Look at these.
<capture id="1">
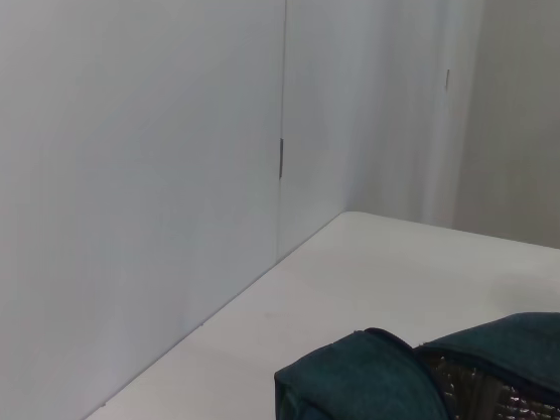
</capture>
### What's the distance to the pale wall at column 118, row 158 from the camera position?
Roughly 41.4 cm.

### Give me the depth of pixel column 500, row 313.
Roughly 64.8 cm.

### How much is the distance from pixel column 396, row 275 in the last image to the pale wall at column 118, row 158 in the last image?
Roughly 40.5 cm.

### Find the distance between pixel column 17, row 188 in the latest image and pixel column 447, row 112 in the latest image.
Roughly 111.5 cm.

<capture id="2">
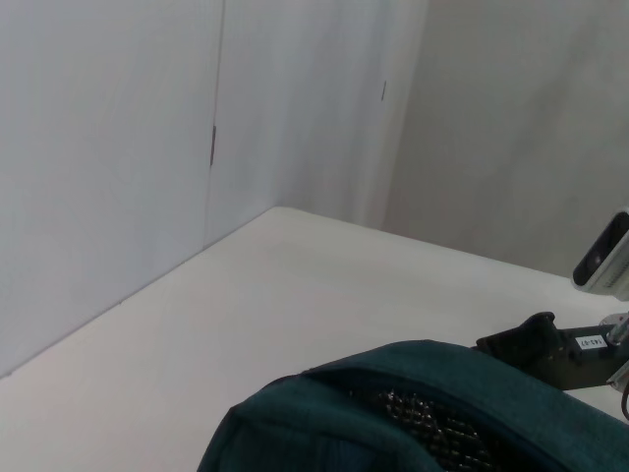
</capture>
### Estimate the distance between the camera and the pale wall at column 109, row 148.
Roughly 48.0 cm.

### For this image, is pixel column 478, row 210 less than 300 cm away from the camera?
Yes.

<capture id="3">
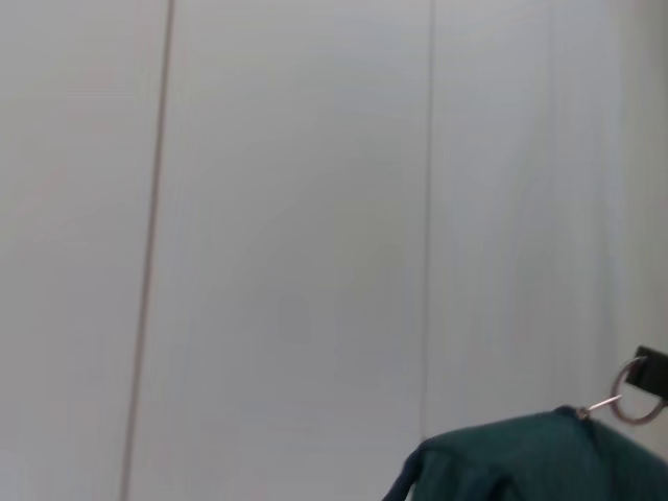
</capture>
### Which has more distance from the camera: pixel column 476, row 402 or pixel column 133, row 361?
Pixel column 476, row 402.

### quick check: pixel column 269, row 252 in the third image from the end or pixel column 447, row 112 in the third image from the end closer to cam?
Pixel column 269, row 252 in the third image from the end.

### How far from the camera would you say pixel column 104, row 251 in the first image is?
Roughly 42.4 cm.

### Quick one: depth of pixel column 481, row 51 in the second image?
Roughly 147.2 cm.

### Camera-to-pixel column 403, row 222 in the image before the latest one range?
Roughly 168.2 cm.

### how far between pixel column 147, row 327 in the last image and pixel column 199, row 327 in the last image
Roughly 4.6 cm.

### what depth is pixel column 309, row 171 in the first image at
Roughly 72.0 cm.

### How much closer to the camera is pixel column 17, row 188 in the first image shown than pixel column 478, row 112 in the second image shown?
117.3 cm.

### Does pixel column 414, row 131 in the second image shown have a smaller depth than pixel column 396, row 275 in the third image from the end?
No.

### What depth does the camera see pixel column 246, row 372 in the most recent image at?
Roughly 53.5 cm.

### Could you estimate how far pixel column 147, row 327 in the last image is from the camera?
Roughly 46.8 cm.

